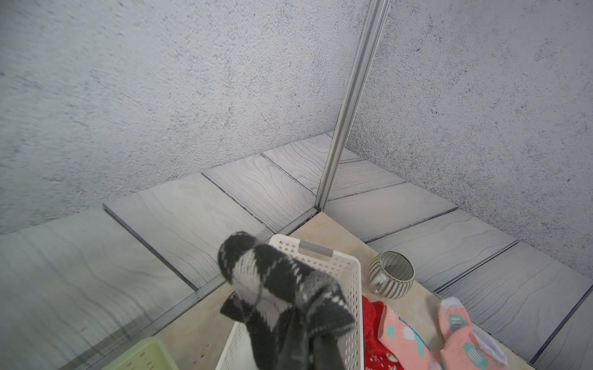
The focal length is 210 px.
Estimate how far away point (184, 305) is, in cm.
40.0
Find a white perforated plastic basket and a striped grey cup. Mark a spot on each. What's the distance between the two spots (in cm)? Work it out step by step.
White perforated plastic basket: pixel (340, 265), depth ~ 47.6 cm
Striped grey cup: pixel (386, 284), depth ~ 46.5 cm
Gap in the image plane ~ 10.6 cm
Depth gap = 47.6 - 46.5 = 1.1 cm
Distance = sqrt(gap in the image plane**2 + depth gap**2) = sqrt(10.6**2 + 1.1**2) = 10.7 cm
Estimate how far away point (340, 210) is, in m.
0.681
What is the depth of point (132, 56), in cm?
21.1
